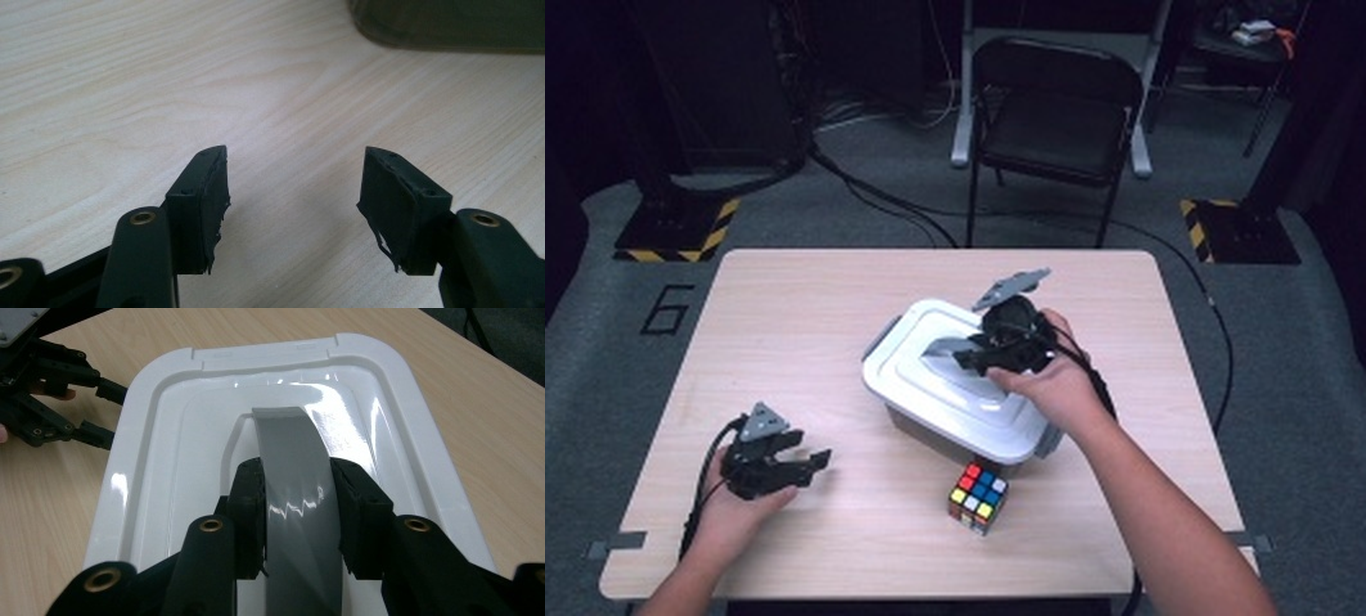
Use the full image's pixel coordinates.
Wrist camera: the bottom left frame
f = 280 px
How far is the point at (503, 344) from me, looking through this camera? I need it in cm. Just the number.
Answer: 122.8
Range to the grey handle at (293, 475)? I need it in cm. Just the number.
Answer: 8.9
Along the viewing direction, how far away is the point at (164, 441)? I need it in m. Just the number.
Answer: 0.160
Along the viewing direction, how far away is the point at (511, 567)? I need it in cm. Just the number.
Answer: 23.7
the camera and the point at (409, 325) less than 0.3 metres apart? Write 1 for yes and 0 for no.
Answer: 0
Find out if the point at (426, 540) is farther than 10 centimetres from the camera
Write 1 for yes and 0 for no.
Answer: 0
